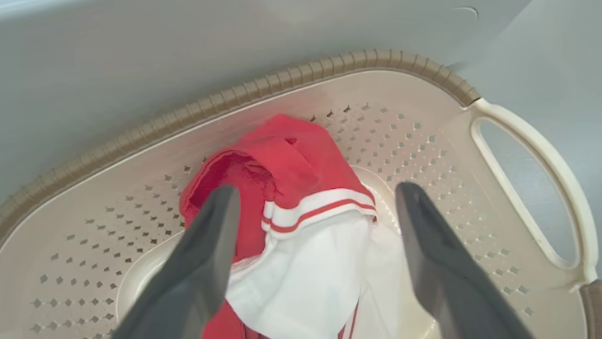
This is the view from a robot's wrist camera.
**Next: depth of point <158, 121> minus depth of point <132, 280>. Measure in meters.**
-0.052

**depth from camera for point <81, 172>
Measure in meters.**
0.195

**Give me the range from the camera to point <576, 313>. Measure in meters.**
0.199

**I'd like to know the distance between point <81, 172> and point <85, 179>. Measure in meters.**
0.006

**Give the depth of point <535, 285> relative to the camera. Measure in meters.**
0.221

